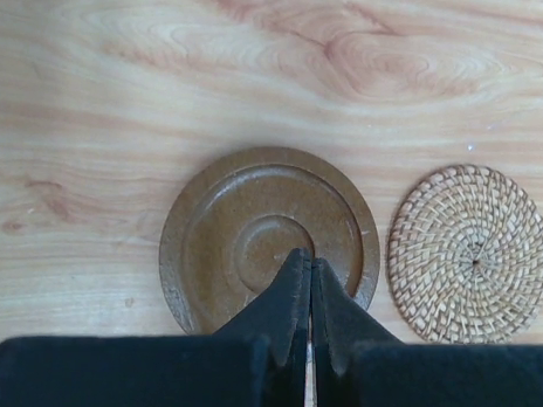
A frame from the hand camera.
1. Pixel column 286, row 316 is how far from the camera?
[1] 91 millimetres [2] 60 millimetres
[1]
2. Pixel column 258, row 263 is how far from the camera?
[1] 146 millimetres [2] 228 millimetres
[2]
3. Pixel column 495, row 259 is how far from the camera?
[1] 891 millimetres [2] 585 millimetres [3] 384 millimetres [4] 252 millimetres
[4]
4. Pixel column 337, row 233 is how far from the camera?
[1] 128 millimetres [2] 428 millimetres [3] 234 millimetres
[3]
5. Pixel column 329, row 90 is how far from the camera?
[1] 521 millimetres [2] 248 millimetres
[2]
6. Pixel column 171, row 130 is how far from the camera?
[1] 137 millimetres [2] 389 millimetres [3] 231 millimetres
[3]
